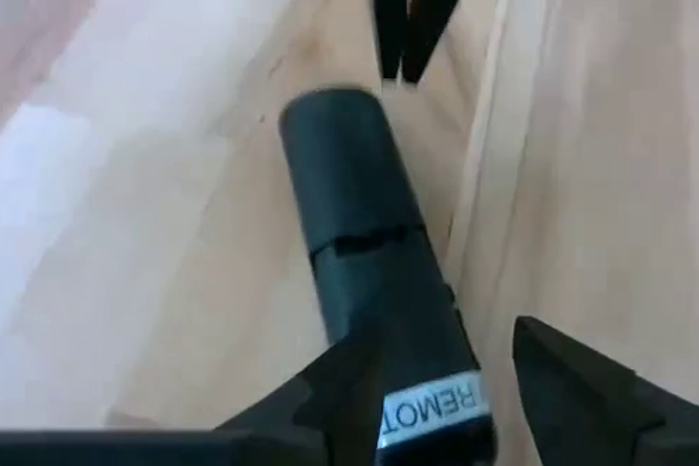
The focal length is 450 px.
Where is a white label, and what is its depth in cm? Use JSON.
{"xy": [441, 403], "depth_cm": 10.8}
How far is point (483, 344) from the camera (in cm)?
15.6
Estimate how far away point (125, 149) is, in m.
0.183
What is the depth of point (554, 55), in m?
0.220
